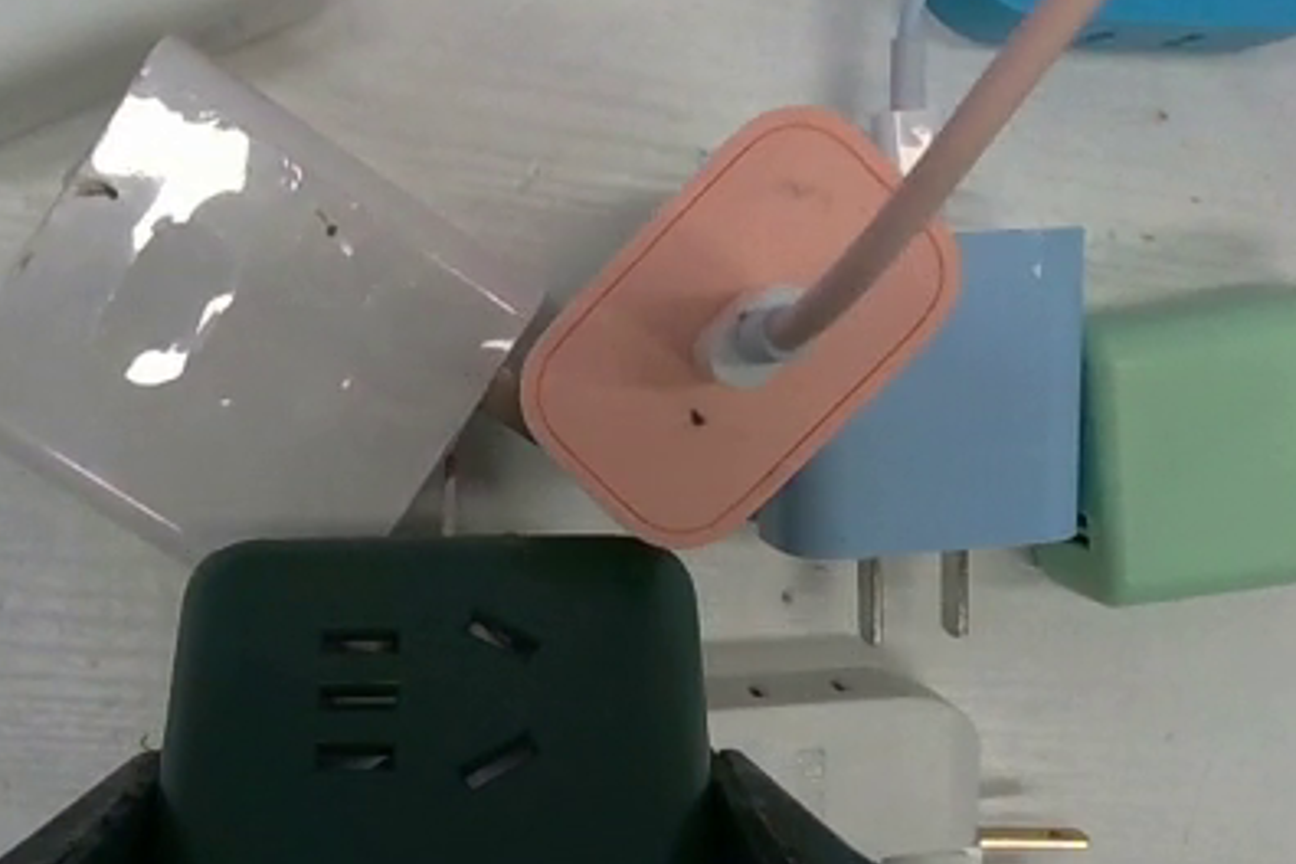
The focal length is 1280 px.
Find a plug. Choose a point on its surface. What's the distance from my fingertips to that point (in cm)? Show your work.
Where the fingertips would meet: at (447, 771), depth: about 14.8 cm
Plug: at (1251, 450), depth: about 17.0 cm
Ahead = object depth - fingertip depth = 17.0 - 14.8 = 2.2 cm
Right of the fingertips: about 10.7 cm
Down from the fingertips: about -3.9 cm
Total distance = sqrt(ahead^2 + right^2 + down^2) = sqrt(2.2^2 + 10.7^2 + (-3.9)^2) = 11.6 cm
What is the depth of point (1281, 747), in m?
0.208
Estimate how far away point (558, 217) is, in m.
0.182
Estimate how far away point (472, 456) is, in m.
0.188
